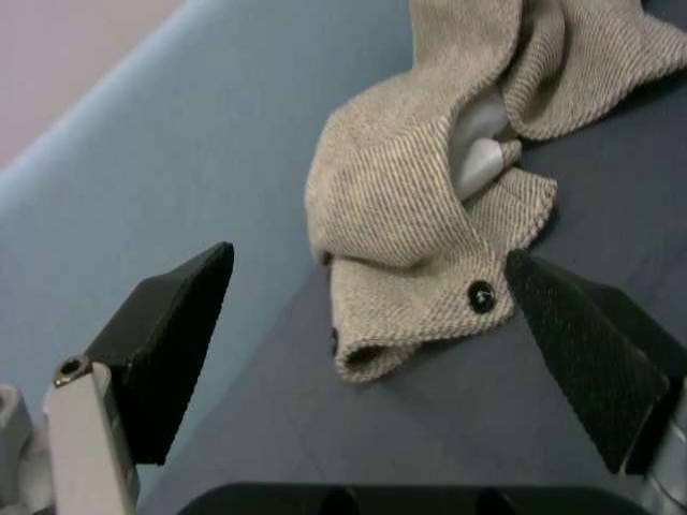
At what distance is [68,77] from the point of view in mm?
562

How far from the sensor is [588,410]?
0.090 m

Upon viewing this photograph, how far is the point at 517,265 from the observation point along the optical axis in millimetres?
119

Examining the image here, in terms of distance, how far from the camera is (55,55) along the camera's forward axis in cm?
55.0

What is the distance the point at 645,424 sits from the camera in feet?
0.246

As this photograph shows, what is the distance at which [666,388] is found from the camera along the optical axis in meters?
0.071

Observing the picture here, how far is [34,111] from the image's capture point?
0.542 metres

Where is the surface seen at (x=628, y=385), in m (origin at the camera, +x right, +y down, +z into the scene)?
(0.065, 0.021, 0.078)

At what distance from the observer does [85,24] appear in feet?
1.863

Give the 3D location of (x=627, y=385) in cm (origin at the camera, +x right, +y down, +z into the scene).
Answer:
(6.5, 2.1, 7.8)

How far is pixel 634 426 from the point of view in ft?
0.252

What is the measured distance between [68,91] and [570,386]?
727 mm

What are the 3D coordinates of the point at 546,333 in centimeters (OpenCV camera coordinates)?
(6.3, 1.7, 10.5)
